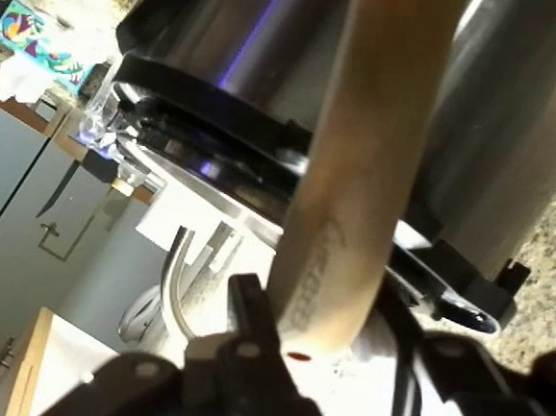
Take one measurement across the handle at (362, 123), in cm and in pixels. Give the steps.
Real span ≈ 2.2 cm
Endpoints: (321, 109), (425, 144)
Span in the image = √((425 - 321)² + (144 - 109)²) = 110 px
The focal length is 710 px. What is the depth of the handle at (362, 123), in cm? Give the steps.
Distance = focal length × real span / span in the image = 710 × 2.2 / 110 = 14.2 cm
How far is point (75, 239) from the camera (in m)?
5.166
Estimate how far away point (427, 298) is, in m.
0.340
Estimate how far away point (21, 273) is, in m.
5.172
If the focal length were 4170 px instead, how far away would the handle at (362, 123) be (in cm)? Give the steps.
Distance = focal length × real span / span in the image = 4170 × 2.2 / 110 = 83.4 cm
